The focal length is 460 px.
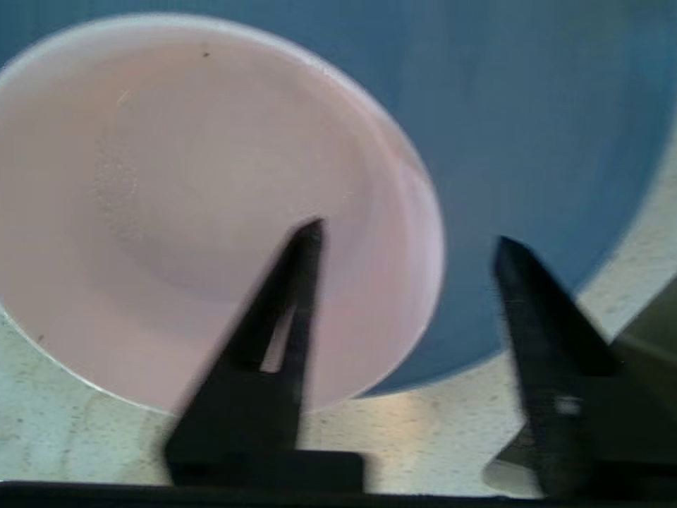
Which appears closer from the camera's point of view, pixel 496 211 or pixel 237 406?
pixel 237 406

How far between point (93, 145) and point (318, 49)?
74 mm

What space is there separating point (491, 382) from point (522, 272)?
0.13m

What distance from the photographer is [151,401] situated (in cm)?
14.5

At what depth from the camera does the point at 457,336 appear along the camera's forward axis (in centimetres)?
18.1

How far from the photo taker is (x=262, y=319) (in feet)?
0.32

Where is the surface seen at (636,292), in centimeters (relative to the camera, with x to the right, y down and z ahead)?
(13.6, 1.8, 20.0)

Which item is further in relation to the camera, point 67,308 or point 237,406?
point 67,308

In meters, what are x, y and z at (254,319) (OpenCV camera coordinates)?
(-0.017, 0.014, 0.097)

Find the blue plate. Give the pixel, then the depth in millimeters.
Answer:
(549,142), 152 millimeters

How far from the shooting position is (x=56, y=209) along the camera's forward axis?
14.1 centimetres

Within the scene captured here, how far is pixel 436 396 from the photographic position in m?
0.23

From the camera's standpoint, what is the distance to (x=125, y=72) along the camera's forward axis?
0.13 metres

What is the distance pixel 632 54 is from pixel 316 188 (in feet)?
0.34

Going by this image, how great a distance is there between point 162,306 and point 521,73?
0.14 meters

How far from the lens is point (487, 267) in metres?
0.18

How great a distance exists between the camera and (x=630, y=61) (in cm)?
13.3

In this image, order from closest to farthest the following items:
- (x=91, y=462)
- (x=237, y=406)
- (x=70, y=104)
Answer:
1. (x=237, y=406)
2. (x=70, y=104)
3. (x=91, y=462)
